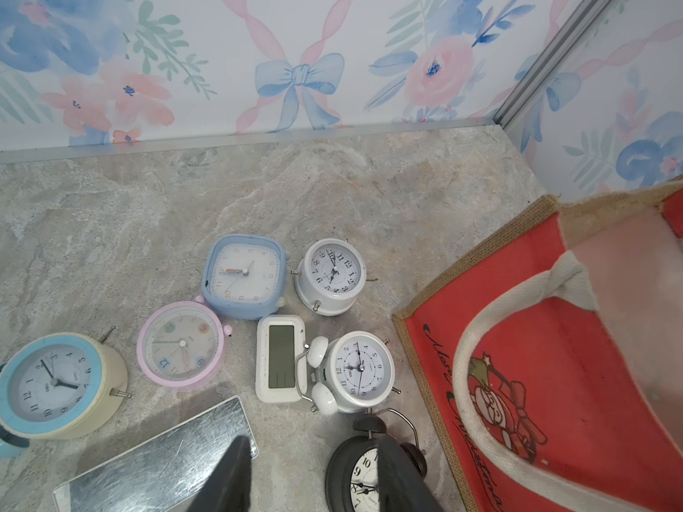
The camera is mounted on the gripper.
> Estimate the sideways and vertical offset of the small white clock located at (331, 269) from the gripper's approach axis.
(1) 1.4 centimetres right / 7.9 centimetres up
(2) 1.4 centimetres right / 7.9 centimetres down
(2)
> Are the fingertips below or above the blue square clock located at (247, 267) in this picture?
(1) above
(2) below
(2)
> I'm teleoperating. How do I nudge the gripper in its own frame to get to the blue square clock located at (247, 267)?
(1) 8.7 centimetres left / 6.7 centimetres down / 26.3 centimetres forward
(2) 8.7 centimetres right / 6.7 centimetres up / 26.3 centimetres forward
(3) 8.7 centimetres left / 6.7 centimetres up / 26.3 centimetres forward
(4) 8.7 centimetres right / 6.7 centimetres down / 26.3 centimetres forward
(1)
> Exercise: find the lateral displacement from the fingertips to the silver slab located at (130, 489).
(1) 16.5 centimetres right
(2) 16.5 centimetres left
(2)
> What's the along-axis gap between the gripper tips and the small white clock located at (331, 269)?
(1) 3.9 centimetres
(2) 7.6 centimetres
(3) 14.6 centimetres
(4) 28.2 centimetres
(4)
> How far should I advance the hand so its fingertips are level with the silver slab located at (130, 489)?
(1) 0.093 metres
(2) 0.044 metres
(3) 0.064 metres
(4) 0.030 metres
(1)
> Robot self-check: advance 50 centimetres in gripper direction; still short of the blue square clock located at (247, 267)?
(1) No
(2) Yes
(1)
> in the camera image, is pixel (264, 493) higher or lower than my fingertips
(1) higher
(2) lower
(2)
